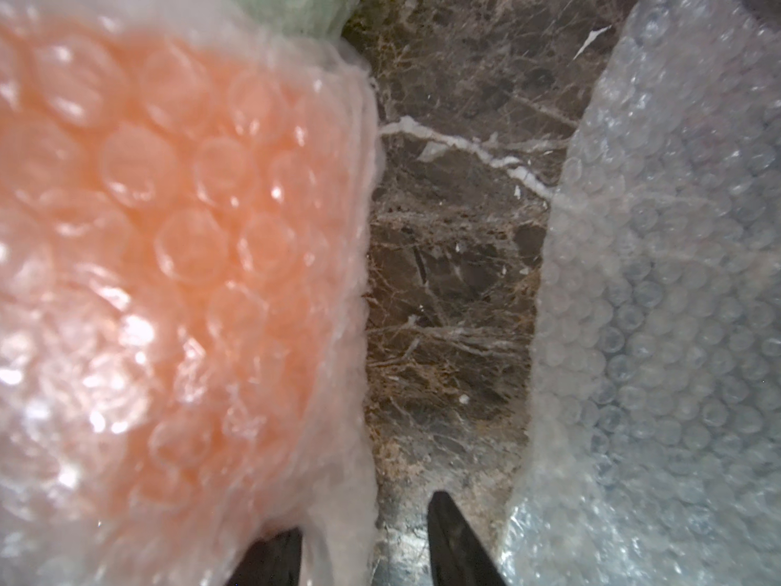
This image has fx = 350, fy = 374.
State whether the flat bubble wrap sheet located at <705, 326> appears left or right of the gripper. right
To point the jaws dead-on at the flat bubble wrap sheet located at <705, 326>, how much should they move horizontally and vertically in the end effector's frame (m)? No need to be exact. 0.13 meters to the right, 0.02 meters up
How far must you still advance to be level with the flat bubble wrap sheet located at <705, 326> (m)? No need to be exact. 0.06 meters
